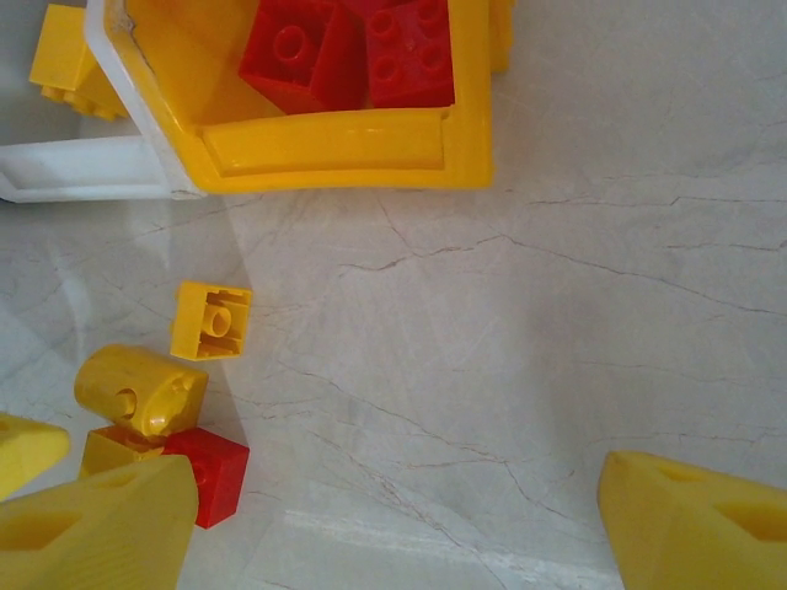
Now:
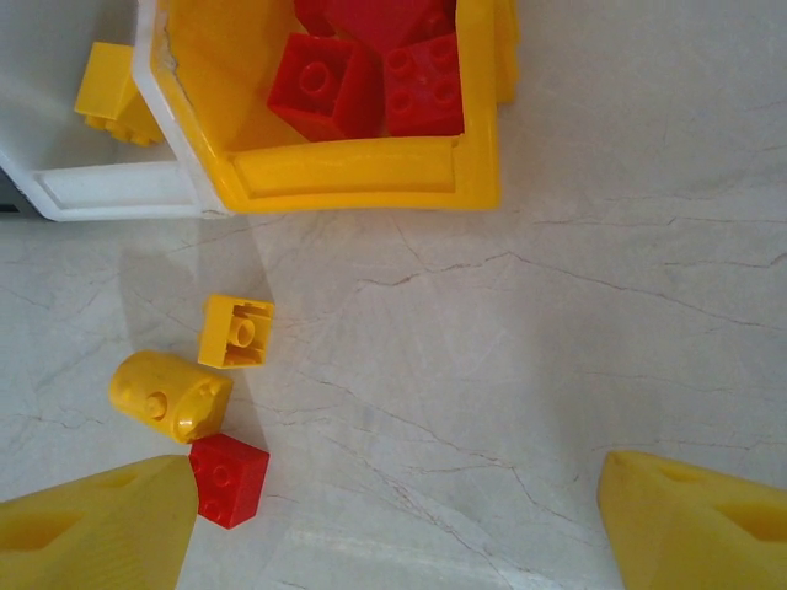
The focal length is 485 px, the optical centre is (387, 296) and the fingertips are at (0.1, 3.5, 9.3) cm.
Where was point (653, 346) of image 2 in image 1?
[654, 333]
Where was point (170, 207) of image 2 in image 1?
[136, 186]
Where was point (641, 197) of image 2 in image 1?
[643, 175]
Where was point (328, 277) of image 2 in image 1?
[309, 261]
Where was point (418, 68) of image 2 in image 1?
[404, 31]
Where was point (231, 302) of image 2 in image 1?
[205, 290]
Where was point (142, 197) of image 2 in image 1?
[105, 175]
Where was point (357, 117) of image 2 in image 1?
[337, 87]
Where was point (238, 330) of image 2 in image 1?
[213, 319]
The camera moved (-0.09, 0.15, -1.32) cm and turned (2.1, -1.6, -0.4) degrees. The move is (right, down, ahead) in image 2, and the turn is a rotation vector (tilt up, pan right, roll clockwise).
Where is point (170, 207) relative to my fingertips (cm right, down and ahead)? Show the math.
Match in image 1: (136, 186)
Lens distortion: small
With the camera's turn undone = (136, 186) rotated by (-2.1, 1.6, 0.4) degrees = (155, 204)
Parallax in x = 155 − 170 = -15 px
Pixels from centre = 155 − 387 = -232 px
Depth = (focal length × move right − pixels from centre × move ahead) / parallax = (485 × (-0.09) − (-232) × (-1.32)) / (-15) = (-43.65 − 306.24) / (-15) = -349.89 / (-15) = 23.3 cm
Right of the camera = (x − centre x) × depth / focal length = (170 − 387) × 23.3 / 485 = -10.4 cm
Down from the camera = (y − centre y) × depth / focal length = (207 − 296) × 23.3 / 485 = -4.3 cm
Offset = (right, down, depth) − fingertips = (-10.4, -4.3, 23.3) − (0.1, 3.5, 9.3) = (-10.5, -7.8, 14.0) cm
Between the fingers? no
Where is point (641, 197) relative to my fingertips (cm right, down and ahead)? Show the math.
Match in image 1: (643, 175)
Lens distortion: small
With the camera's turn undone = (643, 175) rotated by (-2.1, 1.6, 0.4) degrees = (659, 194)
Parallax in x = 659 − 641 = 18 px
Pixels from centre = 659 − 387 = 272 px
Depth = (focal length × move right − pixels from centre × move ahead) / parallax = (485 × (-0.09) − 272 × (-1.32)) / 18 = (-43.65 − (-359.04)) / 18 = 315.39 / 18 = 17.5 cm
Right of the camera = (x − centre x) × depth / focal length = (641 − 387) × 17.5 / 485 = 9.2 cm
Down from the camera = (y − centre y) × depth / focal length = (197 − 296) × 17.5 / 485 = -3.6 cm
Offset = (right, down, depth) − fingertips = (9.2, -3.6, 17.5) − (0.1, 3.5, 9.3) = (9.1, -7.1, 8.2) cm
Between the fingers? no
